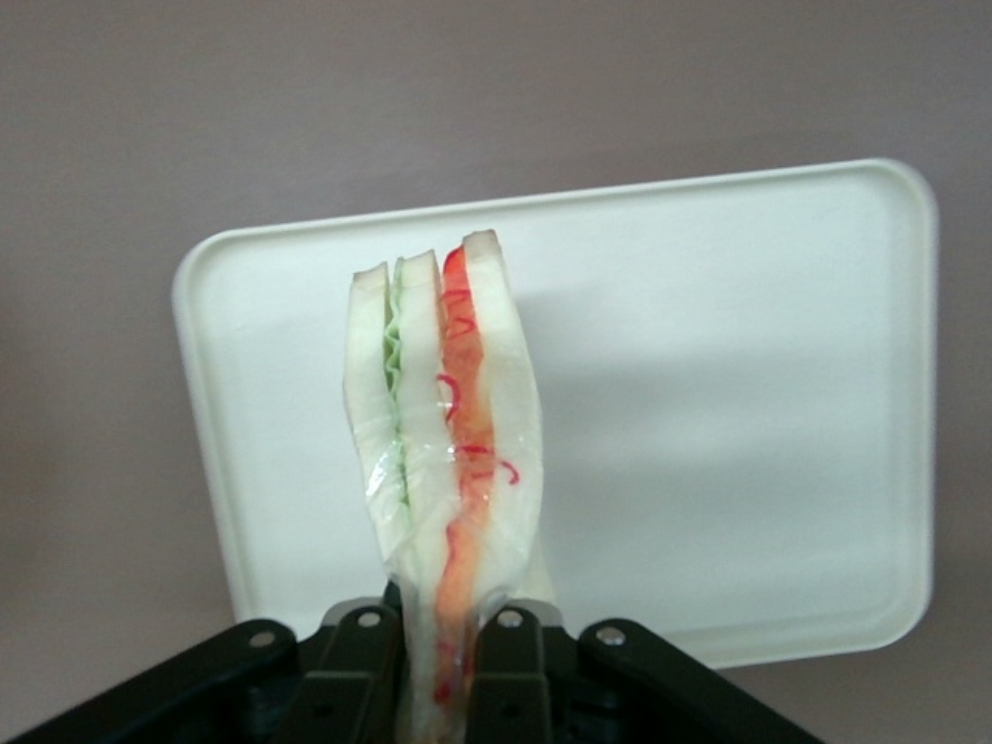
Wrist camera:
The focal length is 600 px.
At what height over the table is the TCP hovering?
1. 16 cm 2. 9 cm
1. 16 cm
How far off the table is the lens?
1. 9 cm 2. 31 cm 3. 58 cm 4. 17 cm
2. 31 cm
